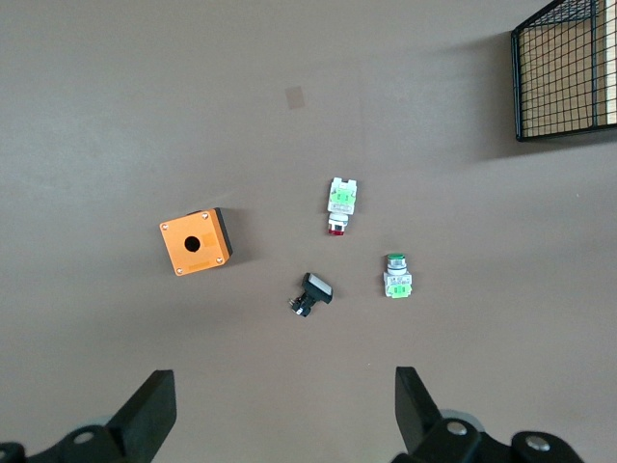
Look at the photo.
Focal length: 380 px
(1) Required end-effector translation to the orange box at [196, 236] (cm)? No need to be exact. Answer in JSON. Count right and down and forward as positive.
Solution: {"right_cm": -15, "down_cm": -3, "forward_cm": 35}
